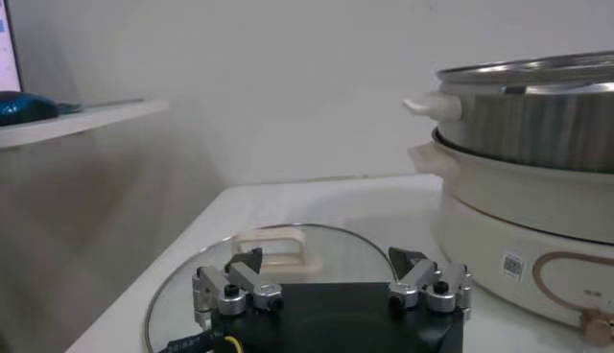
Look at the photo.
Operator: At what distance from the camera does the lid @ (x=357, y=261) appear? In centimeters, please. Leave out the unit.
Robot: 39.9
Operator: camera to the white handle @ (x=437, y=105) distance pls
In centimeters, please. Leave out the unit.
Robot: 30.2
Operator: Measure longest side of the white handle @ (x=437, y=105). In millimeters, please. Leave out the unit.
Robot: 52
